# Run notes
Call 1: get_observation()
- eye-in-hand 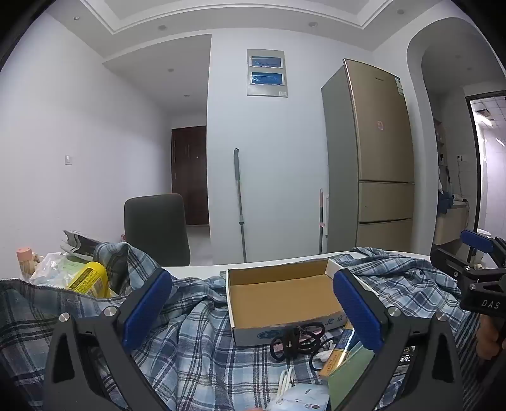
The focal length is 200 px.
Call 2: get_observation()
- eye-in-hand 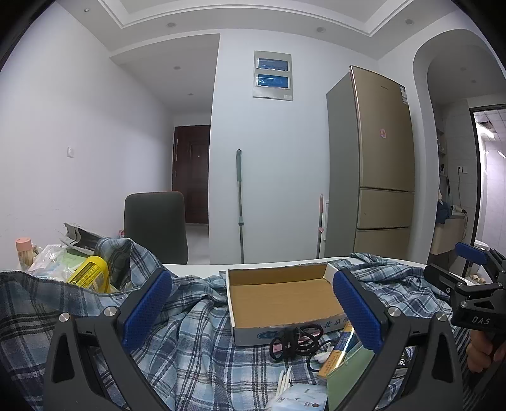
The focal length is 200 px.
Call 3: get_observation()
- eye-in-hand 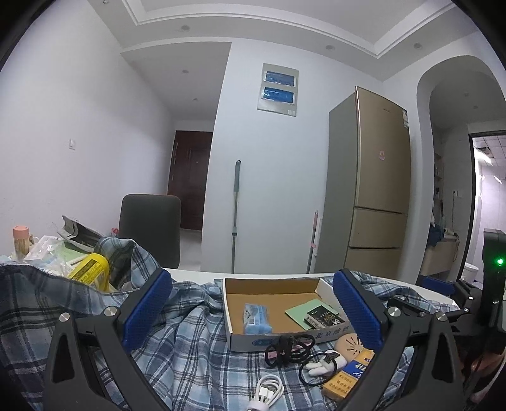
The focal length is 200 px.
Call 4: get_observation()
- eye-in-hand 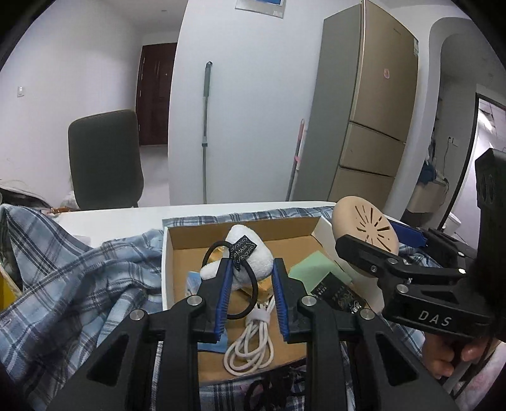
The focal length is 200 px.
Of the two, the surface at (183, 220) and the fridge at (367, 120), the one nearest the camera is the surface at (183, 220).
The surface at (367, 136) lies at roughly 0.9 m from the camera.
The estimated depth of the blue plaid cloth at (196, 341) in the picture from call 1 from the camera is 0.2 m.
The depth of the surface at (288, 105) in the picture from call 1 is 1.4 m.
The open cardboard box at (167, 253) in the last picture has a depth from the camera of 0.2 m.
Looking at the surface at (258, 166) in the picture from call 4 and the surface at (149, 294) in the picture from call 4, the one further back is the surface at (258, 166) in the picture from call 4.
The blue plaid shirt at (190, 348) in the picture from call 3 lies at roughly 0.2 m from the camera.
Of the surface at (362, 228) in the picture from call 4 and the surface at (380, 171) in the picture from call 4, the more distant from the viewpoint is the surface at (380, 171) in the picture from call 4.
